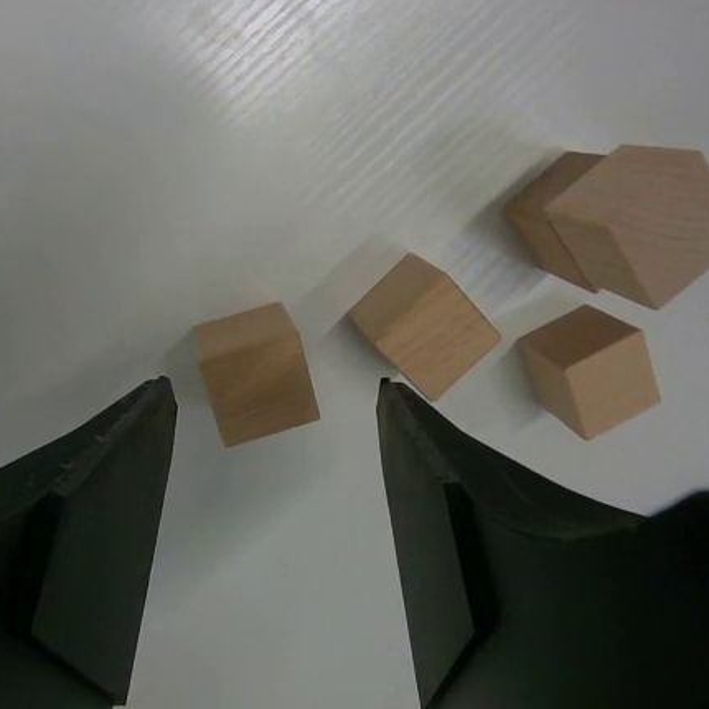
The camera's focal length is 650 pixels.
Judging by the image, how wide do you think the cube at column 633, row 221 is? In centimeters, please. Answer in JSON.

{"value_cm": 5.5}

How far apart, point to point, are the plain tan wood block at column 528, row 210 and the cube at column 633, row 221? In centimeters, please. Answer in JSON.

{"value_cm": 4.5}

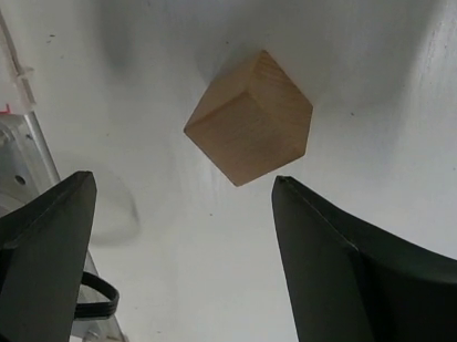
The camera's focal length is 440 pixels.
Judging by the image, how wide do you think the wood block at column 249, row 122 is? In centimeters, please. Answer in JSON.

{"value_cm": 4.0}

